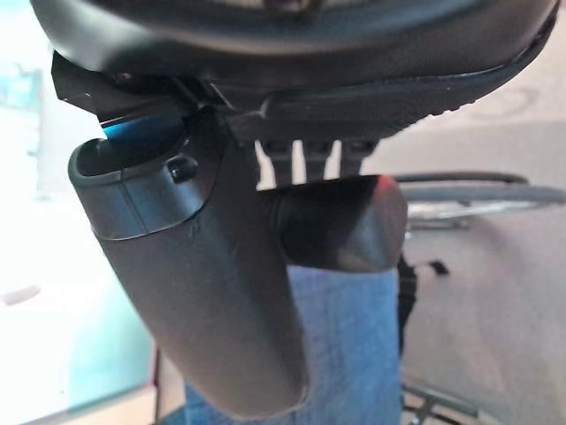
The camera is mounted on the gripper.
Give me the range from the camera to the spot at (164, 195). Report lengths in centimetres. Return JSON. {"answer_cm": 6.1}
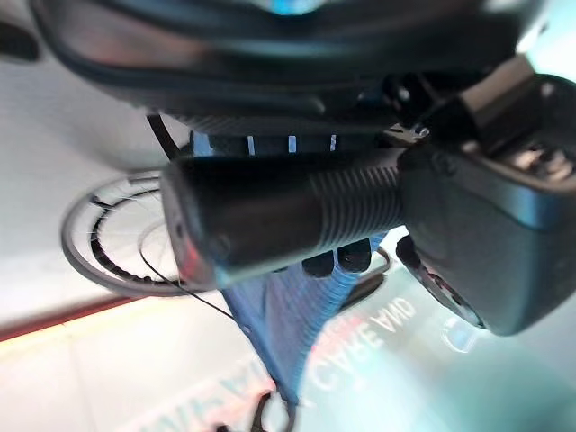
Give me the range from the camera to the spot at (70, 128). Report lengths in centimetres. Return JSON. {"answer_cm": 64.9}
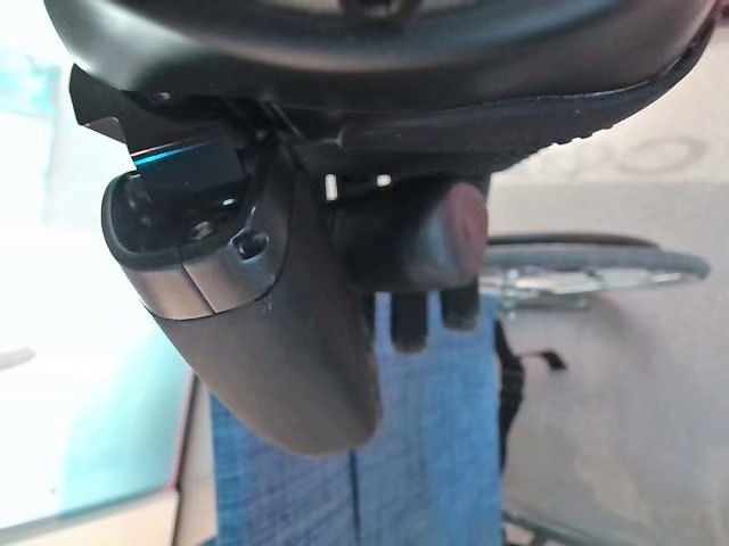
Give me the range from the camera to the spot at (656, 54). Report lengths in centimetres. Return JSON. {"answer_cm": 5.3}
